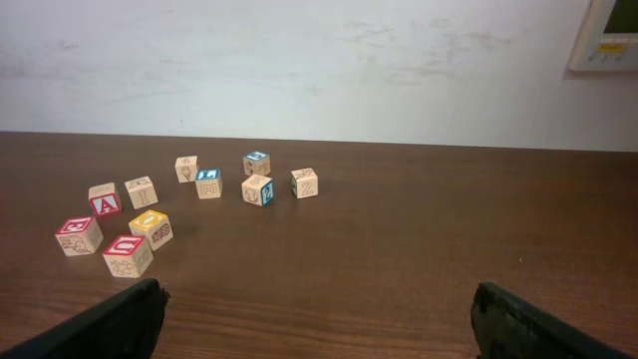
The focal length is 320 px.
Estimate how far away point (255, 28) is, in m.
0.55
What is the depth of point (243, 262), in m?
0.35
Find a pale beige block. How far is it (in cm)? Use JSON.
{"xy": [186, 168], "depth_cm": 48.5}
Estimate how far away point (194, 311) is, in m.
0.29
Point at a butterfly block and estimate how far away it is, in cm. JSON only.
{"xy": [127, 254], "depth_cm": 31.4}
